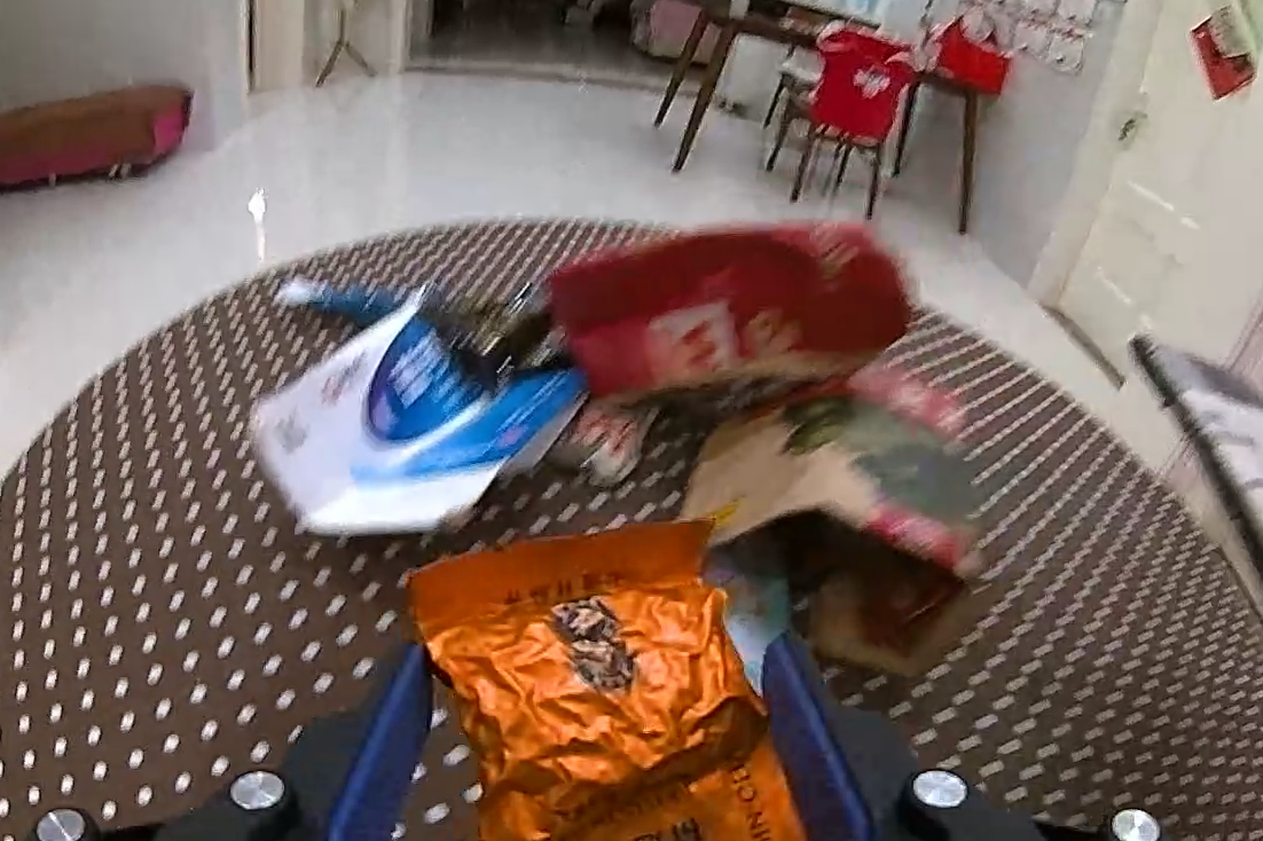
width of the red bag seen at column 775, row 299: 47 mm
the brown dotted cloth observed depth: 176 mm
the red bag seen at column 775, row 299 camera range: 202 mm
